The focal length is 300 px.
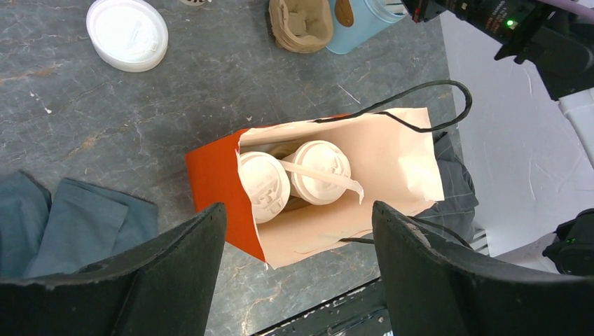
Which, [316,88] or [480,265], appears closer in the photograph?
[480,265]

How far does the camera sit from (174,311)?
0.288 feet

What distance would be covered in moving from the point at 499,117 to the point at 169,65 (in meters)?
0.775

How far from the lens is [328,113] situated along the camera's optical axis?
1.969ft

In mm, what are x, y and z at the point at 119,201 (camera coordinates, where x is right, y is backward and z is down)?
(-243, -401, 44)

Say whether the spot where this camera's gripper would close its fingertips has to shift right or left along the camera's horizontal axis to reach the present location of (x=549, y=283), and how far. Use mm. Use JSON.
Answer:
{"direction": "right", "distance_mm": 37}

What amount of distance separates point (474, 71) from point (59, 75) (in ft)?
2.914

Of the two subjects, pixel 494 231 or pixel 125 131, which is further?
pixel 494 231

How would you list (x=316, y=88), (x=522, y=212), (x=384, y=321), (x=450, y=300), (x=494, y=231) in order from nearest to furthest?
1. (x=450, y=300)
2. (x=316, y=88)
3. (x=384, y=321)
4. (x=522, y=212)
5. (x=494, y=231)

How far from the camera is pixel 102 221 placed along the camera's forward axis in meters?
0.384

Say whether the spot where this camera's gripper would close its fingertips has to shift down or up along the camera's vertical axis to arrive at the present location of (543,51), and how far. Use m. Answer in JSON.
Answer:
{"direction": "up", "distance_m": 0.130}

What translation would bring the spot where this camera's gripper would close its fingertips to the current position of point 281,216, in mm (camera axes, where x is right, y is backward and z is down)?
(-28, -299, 52)

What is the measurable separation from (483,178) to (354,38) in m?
0.549

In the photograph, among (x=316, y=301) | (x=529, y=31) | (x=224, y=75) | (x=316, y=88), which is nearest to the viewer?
(x=529, y=31)

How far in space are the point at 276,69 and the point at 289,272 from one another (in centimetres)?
36.3

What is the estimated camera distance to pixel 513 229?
0.785m

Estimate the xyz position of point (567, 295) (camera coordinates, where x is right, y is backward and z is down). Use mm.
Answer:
(38, -43, 18)

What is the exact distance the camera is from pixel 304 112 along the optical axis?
0.572 metres

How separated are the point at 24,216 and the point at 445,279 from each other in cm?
44.0

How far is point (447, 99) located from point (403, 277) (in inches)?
32.37

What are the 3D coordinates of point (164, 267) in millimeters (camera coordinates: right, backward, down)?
(-37, -81, 27)

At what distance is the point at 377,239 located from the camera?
0.136 metres

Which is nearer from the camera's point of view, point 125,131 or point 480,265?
point 480,265

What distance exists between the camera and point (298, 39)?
1.611 feet

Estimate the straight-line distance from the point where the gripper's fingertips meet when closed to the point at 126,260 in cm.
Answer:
8.2

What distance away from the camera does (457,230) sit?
0.687m

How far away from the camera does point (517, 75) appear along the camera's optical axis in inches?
28.41
